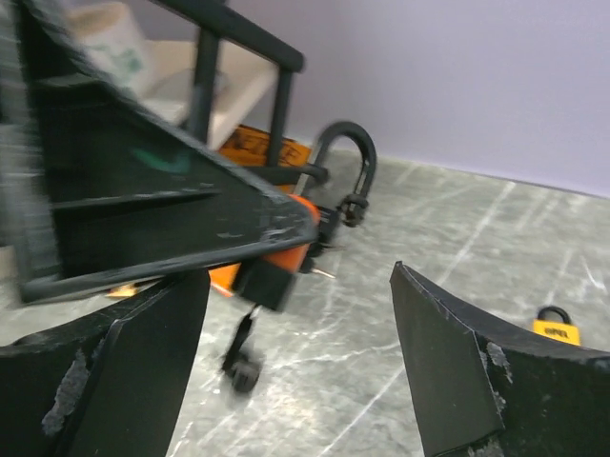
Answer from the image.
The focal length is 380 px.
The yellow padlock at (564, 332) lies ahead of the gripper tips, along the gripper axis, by nine centimetres.
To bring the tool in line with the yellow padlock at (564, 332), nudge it right.
